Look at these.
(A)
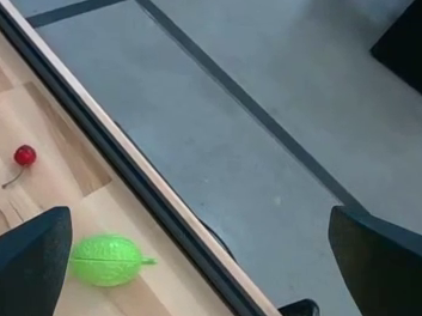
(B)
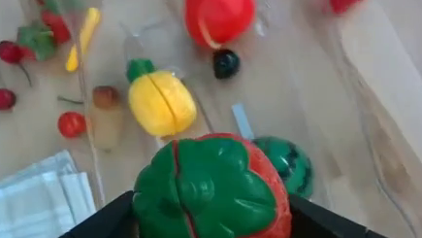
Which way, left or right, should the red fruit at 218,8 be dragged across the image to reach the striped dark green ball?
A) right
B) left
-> A)
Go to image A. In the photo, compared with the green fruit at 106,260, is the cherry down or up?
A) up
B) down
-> A)
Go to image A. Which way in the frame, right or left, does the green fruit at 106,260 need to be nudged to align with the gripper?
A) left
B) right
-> B)
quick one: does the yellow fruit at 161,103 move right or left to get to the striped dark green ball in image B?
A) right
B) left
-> A)
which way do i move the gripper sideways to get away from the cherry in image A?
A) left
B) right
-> B)
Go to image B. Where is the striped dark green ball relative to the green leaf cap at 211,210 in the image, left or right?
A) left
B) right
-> B)
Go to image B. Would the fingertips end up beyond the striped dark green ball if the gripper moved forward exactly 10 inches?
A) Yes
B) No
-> A)
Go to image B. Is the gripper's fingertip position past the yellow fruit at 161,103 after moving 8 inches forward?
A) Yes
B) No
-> A)
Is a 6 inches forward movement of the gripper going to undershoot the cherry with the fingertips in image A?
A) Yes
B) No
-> A)
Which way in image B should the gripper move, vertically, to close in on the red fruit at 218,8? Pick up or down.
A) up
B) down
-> A)
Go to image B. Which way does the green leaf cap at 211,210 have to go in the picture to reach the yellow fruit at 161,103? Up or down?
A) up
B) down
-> A)
